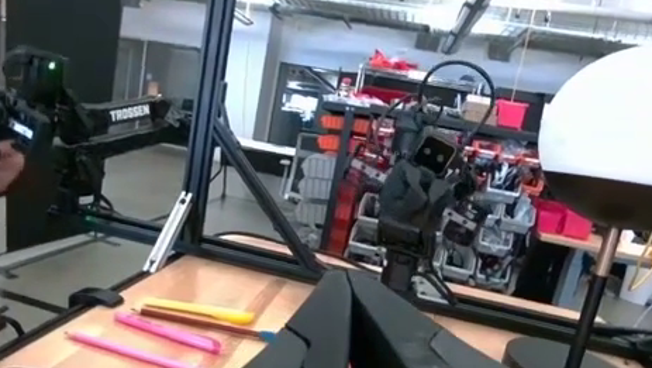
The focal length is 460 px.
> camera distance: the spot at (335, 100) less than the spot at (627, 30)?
yes
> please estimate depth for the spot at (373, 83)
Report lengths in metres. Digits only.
3.75
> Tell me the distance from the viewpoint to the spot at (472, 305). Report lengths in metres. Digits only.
0.74
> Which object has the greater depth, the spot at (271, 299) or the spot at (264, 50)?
spot at (264, 50)
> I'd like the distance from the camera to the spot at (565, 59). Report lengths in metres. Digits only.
4.46
